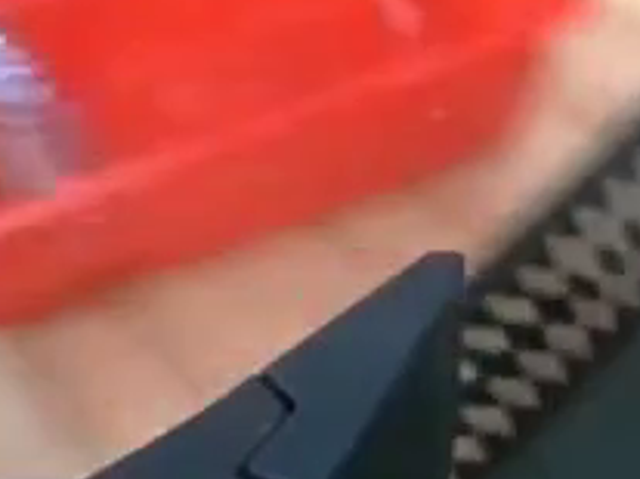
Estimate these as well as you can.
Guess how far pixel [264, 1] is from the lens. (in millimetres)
about 255 millimetres
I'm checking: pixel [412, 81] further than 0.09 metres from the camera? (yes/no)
yes
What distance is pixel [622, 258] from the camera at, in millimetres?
about 176 millimetres
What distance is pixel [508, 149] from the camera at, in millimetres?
about 221 millimetres
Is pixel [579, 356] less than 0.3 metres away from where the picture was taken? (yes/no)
yes
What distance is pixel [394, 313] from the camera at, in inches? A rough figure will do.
about 4 inches
